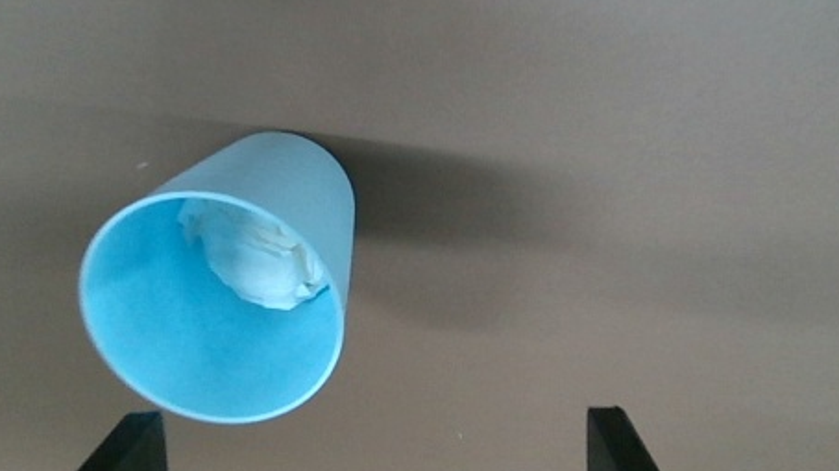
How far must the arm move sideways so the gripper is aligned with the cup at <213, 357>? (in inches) About 2.4 in to the left, I think.
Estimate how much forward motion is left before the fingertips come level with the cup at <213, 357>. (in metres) 0.081 m or so.
